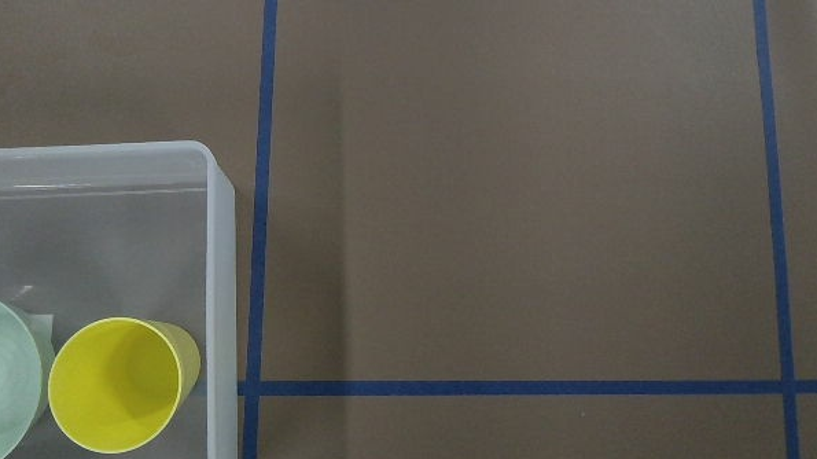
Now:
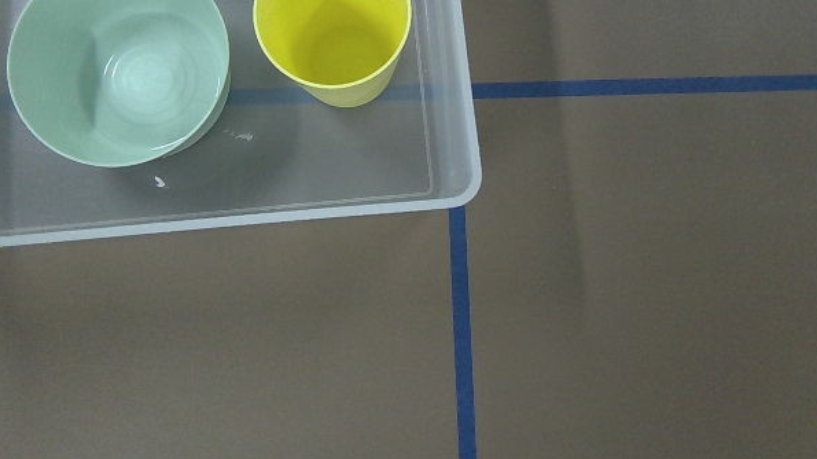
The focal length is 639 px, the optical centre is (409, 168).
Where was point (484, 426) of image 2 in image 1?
out of view
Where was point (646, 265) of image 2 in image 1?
out of view
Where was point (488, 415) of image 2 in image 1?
out of view
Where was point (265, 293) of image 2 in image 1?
out of view
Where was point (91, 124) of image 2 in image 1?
out of view
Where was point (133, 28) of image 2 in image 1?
out of view
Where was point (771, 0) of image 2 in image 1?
[533, 311]
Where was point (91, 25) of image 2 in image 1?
out of view
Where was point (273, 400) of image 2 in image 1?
out of view
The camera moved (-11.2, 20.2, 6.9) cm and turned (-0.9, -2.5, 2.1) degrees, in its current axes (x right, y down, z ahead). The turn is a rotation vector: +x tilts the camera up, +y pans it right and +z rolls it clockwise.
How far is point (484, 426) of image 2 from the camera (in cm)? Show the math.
Match in image 1: out of view, so can't triangulate
Depth by eye ≈ 36.5 cm
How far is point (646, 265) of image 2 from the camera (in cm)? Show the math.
Match in image 1: out of view, so can't triangulate
Depth by eye ≈ 37.9 cm
